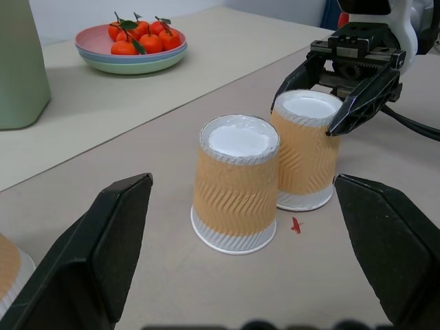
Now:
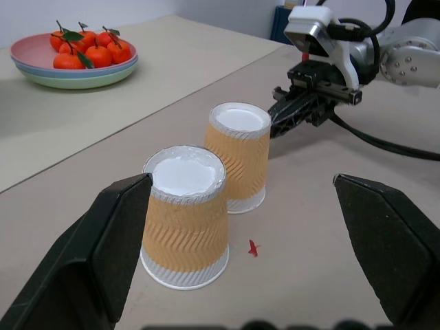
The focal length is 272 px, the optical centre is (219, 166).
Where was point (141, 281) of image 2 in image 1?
[190, 242]
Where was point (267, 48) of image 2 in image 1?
[317, 35]
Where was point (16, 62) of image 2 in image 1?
[80, 49]
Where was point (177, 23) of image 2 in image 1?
[223, 14]
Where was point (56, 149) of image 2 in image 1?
[112, 126]
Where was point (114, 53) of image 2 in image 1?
[165, 40]
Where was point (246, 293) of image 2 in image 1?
[291, 262]
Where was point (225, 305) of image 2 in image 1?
[270, 271]
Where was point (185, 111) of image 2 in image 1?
[232, 94]
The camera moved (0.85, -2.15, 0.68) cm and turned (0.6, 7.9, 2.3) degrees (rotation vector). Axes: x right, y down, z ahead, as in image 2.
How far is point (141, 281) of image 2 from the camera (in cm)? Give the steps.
In image 1: (190, 242)
Lens distortion: small
Without the rotation = (190, 242) rotated by (-0.6, -7.9, -2.3) degrees = (154, 249)
Disparity in y = 249 - 281 = -32 px
Pixels from centre = 249 - 166 = 83 px
Depth = (focal length * move down - pixels from centre * move ahead) / disparity = (272 * (-2.15) - 83 * 0.68) / (-32) = (-584.8 - 56.44) / (-32) = -641.24 / (-32) = 20.0 cm
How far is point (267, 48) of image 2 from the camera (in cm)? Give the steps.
In image 1: (317, 35)
Lens distortion: small
Without the rotation = (317, 35) rotated by (-0.6, -7.9, -2.3) degrees = (271, 40)
Disparity in y = 40 - 48 = -8 px, too small to triangulate
Estimated depth ≈ 69.0 cm
